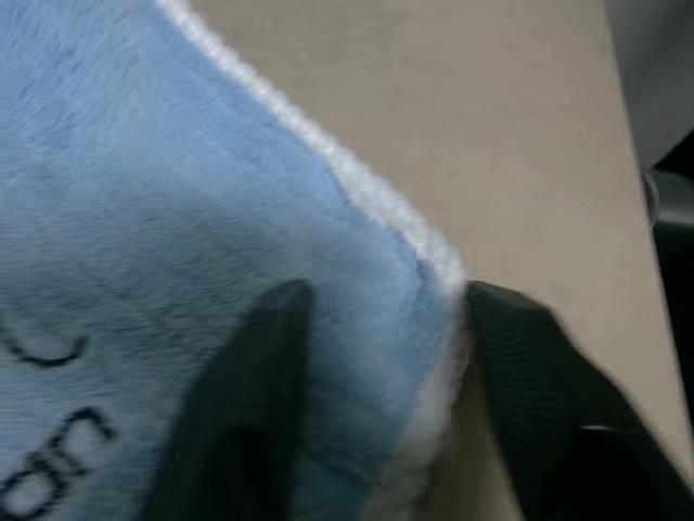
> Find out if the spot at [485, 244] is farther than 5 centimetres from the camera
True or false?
True.
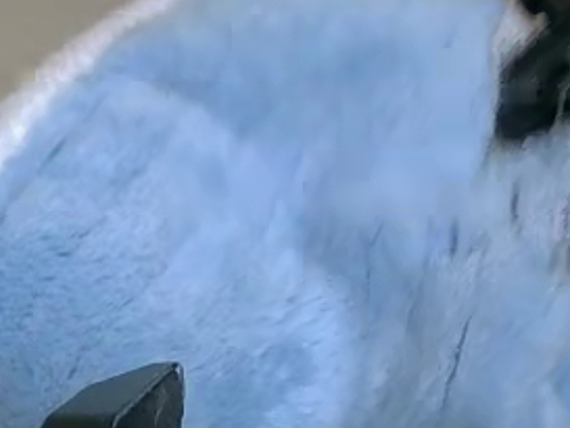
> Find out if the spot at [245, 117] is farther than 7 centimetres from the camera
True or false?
True.
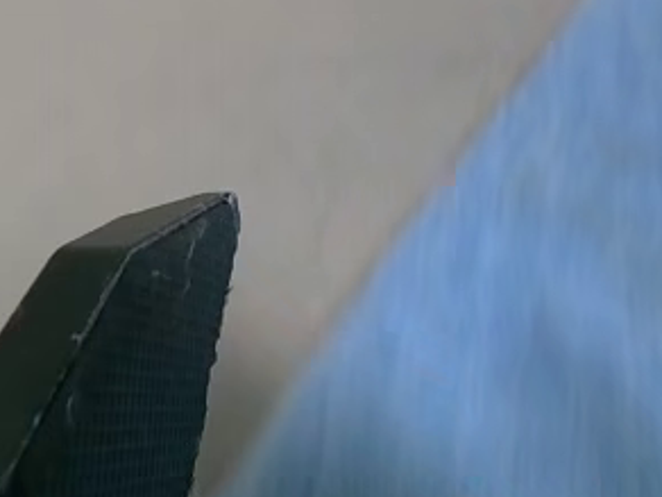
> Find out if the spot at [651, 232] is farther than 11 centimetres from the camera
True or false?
True.
